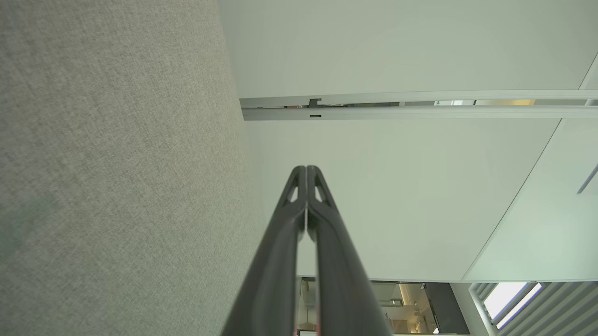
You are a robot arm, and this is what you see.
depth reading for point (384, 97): 0.648 metres
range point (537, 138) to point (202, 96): 0.926 metres
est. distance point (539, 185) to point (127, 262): 1.111 metres
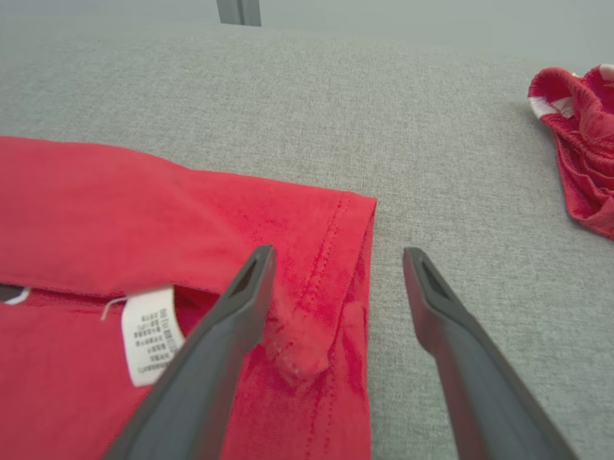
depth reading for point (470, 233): 0.156 metres
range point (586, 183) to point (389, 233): 0.115 metres
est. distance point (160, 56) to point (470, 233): 0.263 metres
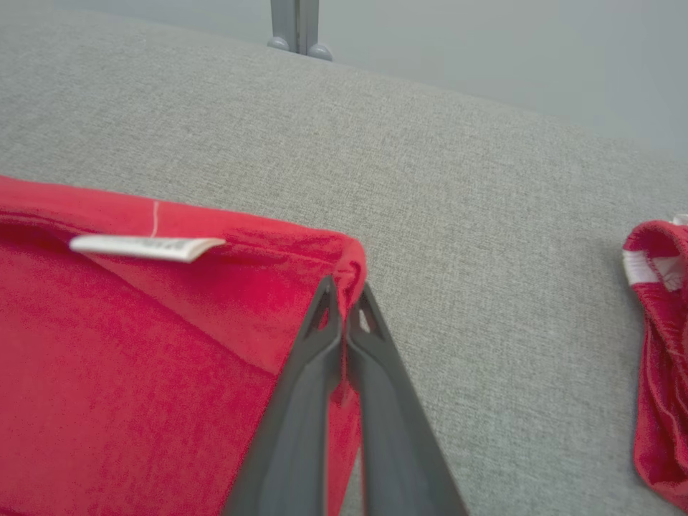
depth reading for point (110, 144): 0.197 metres
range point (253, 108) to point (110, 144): 0.089 metres
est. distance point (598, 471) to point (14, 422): 0.219 metres
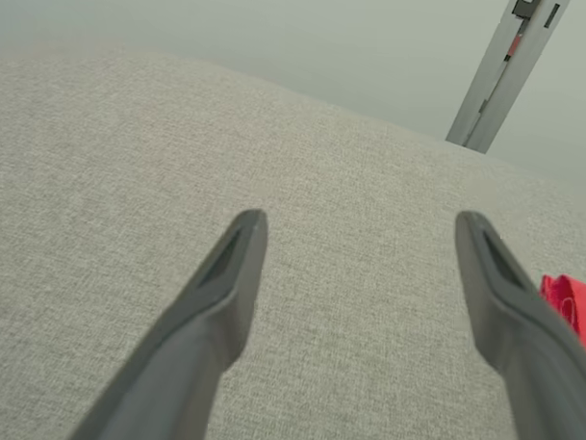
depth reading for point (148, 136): 0.327 metres
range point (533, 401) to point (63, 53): 0.448 metres
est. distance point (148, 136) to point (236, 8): 0.454 metres
